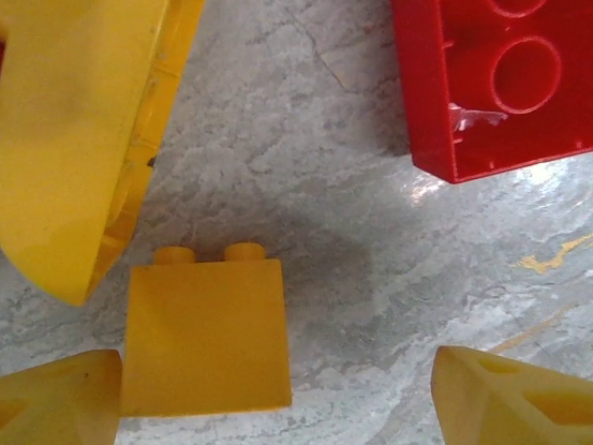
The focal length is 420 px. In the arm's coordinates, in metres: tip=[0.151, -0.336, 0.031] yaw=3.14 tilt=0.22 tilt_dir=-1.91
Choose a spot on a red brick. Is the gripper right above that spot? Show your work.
Red brick: at (506, 63)
Where the gripper would land: (276, 372)
Error right in the image ≈ 0.042 m
Error up in the image ≈ 0.064 m
Image right, in the arm's axes = (cos(yaw), sin(yaw)) = (cos(3.14), sin(3.14)) = (-1.000, 0.002)
Image up, in the arm's axes = (-sin(yaw), cos(yaw)) = (-0.002, -1.000)
Move = error right · image right + error up · image up = 0.042 · (-1.000, 0.002) + 0.064 · (-0.002, -1.000) = (-0.042, -0.064) m
Goal = tip + move = (0.151, -0.336) + (-0.042, -0.064) = (0.109, -0.400) m
Distance to move = √((-0.042)² + (-0.064)²) = 0.077 m
Lined up (within 0.02 m)? 0.077 ≥ 0.02, so no
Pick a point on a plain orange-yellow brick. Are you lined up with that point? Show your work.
Plain orange-yellow brick: at (206, 336)
Where the gripper would land: (276, 372)
Error right in the image ≈ -0.014 m
Error up in the image ≈ 0.014 m
Image right, in the arm's axes = (cos(yaw), sin(yaw)) = (cos(3.14), sin(3.14)) = (-1.000, 0.002)
Image up, in the arm's axes = (-sin(yaw), cos(yaw)) = (-0.002, -1.000)
Move = error right · image right + error up · image up = -0.014 · (-1.000, 0.002) + 0.014 · (-0.002, -1.000) = (0.014, -0.014) m
Goal = tip + move = (0.151, -0.336) + (0.014, -0.014) = (0.165, -0.350) m
Distance to move = √(0.014² + (-0.014)²) = 0.01980 m
Lined up (within 0.02 m)? 0.01980 < 0.02, so yes
